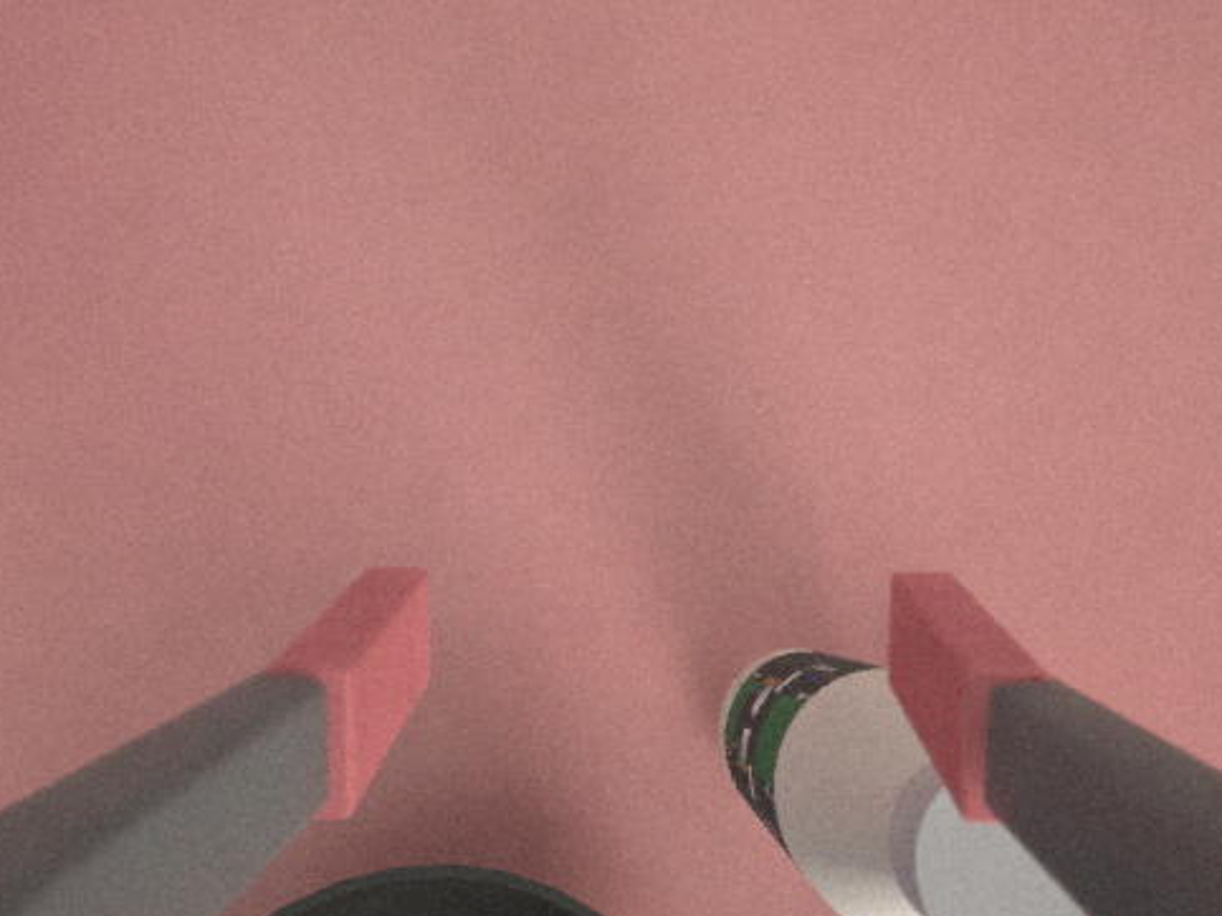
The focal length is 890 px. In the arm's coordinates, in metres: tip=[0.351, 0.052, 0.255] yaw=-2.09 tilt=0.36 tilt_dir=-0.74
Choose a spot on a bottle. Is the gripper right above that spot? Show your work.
Bottle: at (881, 816)
Going straight down, the gripper lands at: (617, 610)
Error right in the image ≈ 0.045 m
Error up in the image ≈ -0.034 m
Image right, in the arm's axes = (cos(yaw), sin(yaw)) = (cos(-2.09), sin(-2.09)) = (-0.496, -0.868)
Image up, in the arm's axes = (-sin(yaw), cos(yaw)) = (0.868, -0.496)
Move = error right × image right + error up × image up = 0.045 × (-0.496, -0.868) + (-0.034) × (0.868, -0.496) = (-0.052, -0.022) m
New position = tip + move = (0.351, 0.052) + (-0.052, -0.022) = (0.299, 0.030) m
Length of the move = √((-0.052)² + (-0.022)²) = 0.056 m
Lined up (within 0.02 m)? 0.056 ≥ 0.02, so no
